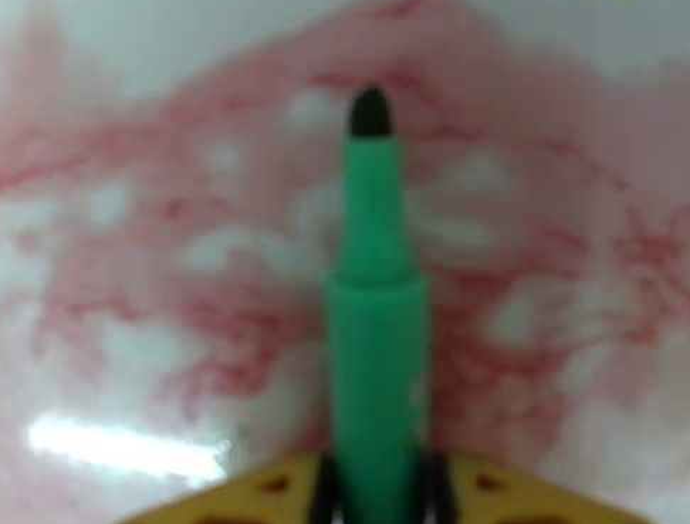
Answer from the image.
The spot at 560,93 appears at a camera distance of 8 centimeters.
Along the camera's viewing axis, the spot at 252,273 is 9 centimeters out.
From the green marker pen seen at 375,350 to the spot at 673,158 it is 6 centimeters.
